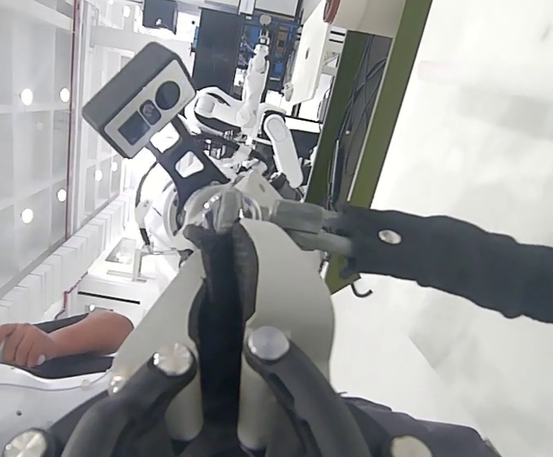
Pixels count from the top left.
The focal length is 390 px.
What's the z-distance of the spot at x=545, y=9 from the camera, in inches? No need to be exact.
Around 13 inches
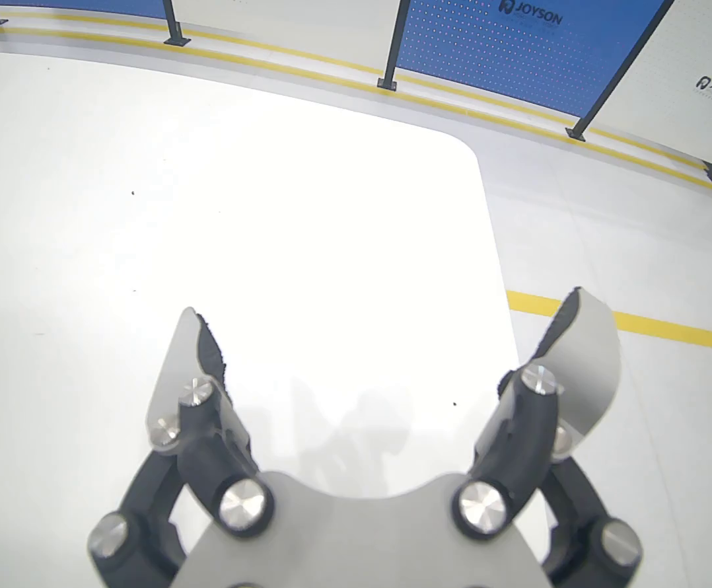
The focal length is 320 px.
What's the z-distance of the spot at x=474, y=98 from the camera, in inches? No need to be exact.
Around 82 inches
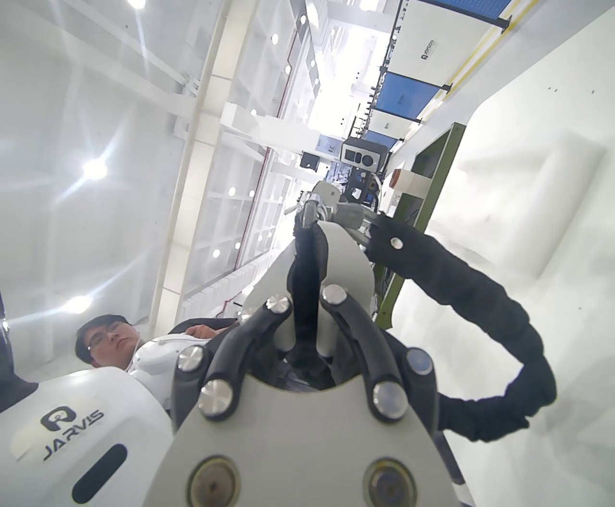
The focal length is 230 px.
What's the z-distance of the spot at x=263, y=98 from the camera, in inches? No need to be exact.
Around 204 inches
